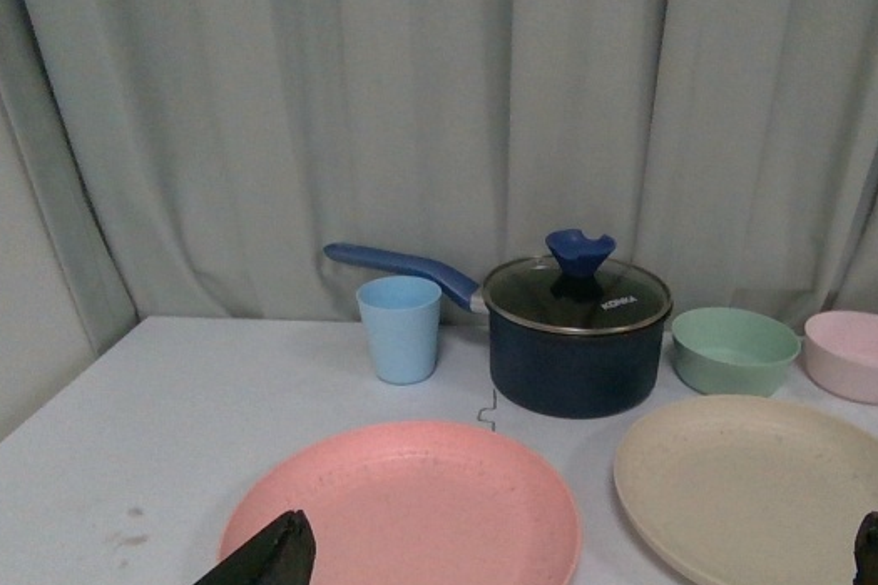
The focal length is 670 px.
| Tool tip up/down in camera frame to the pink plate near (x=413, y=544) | down |
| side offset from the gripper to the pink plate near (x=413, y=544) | 2.9 inches left |
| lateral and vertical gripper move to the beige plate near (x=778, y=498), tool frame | 7.4 inches right, then 9.9 inches down |
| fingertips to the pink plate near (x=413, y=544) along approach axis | 10.0 inches |
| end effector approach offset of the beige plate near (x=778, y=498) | 11.8 inches |
